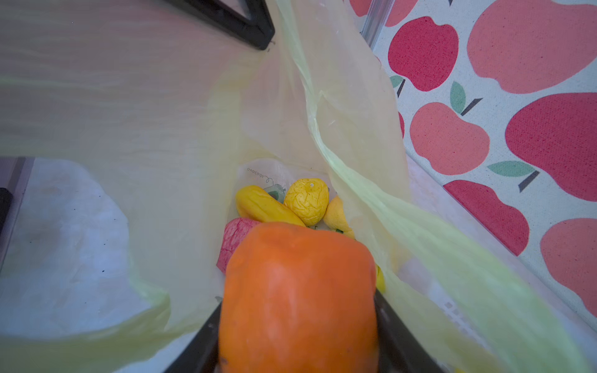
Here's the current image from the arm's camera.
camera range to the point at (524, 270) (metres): 0.383
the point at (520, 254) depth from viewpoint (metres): 0.426
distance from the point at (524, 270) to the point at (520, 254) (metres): 0.060
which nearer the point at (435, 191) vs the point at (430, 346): point at (430, 346)
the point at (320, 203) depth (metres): 0.308
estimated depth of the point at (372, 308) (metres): 0.074
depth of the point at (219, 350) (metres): 0.068
